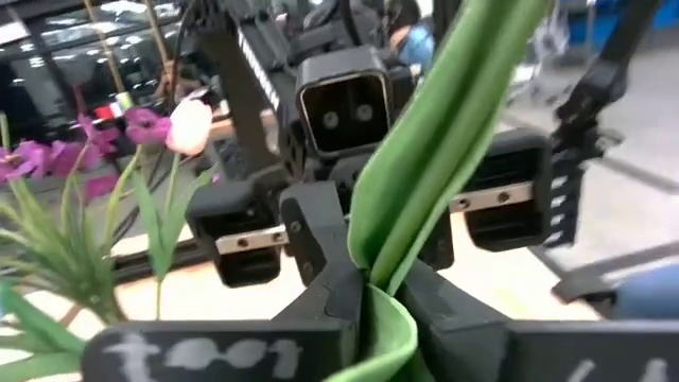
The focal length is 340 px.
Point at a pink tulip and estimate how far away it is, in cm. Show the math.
Pixel: (192, 115)
Opposite edges: (183, 154), (194, 100)
Span in pixels = √((194 − 183)² + (154 − 100)²) = 55 px
Physical span ≈ 4.8 cm
Distance = focal length × physical span / span in pixels = 340 × 4.8 / 55 = 29.7 cm
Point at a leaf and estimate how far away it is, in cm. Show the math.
Pixel: (161, 258)
Opposite edges: (137, 174), (166, 273)
Span in pixels = √((166 − 137)² + (273 − 174)²) = 103 px
Physical span ≈ 8.9 cm
Distance = focal length × physical span / span in pixels = 340 × 8.9 / 103 = 29.4 cm
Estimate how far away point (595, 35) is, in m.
3.60
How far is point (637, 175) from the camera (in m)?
2.06
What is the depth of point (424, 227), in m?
0.08
